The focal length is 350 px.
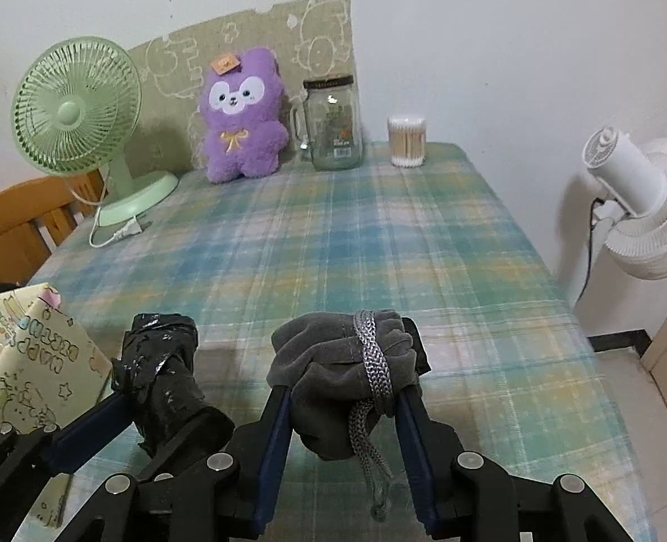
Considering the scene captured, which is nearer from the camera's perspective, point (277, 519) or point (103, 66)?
point (277, 519)

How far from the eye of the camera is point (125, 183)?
52.1cm

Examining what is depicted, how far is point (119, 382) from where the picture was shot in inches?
5.53

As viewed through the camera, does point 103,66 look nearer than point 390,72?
Yes

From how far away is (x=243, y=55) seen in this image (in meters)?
0.476

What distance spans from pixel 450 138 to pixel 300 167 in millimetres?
275

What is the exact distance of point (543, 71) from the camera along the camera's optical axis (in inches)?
18.43

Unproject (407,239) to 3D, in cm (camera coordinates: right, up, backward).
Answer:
(7.2, 3.1, -33.4)

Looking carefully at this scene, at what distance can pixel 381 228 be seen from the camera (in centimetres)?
35.6

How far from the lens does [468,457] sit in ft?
0.234

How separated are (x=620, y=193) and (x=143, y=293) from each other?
702 mm

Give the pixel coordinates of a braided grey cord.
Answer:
(374, 365)

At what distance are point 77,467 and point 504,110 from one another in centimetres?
70.8

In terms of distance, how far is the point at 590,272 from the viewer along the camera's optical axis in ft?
1.745

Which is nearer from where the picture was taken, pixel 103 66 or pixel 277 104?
pixel 103 66

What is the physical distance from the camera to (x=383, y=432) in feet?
0.588

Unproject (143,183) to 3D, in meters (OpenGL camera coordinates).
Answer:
(-0.346, 0.167, -0.551)

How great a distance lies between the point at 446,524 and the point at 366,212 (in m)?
0.353
